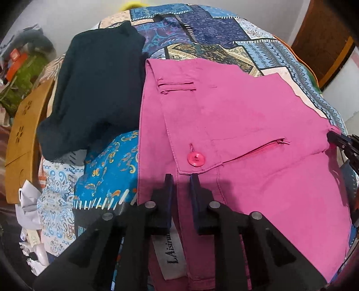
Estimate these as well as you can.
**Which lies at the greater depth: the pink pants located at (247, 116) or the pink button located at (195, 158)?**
The pink pants.

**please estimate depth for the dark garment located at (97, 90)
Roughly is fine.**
167 mm.

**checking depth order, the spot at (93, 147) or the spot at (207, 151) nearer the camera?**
The spot at (207, 151).

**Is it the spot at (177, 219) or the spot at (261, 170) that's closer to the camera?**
The spot at (177, 219).

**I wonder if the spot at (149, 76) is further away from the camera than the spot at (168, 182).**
Yes.

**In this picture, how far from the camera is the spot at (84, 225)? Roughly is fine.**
124 mm.

